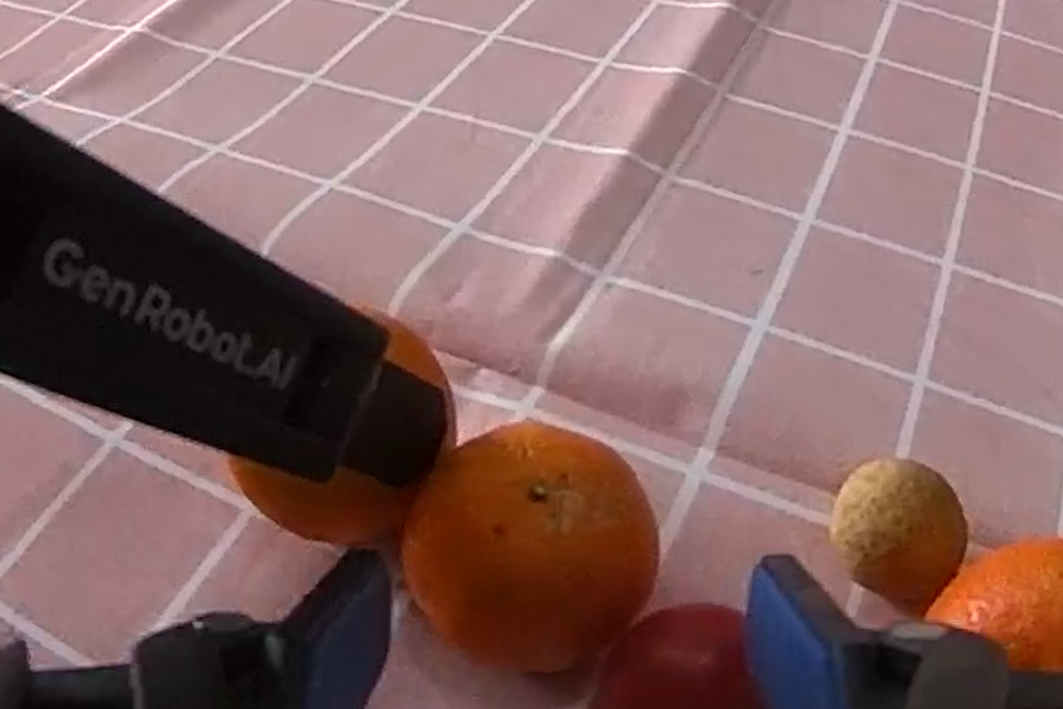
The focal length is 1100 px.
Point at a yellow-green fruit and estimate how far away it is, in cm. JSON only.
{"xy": [900, 534], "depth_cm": 18.8}
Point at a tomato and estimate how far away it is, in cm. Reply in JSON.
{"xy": [674, 686], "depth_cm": 16.7}
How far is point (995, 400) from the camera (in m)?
0.235
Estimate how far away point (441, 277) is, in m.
0.252
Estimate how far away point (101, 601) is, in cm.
19.1
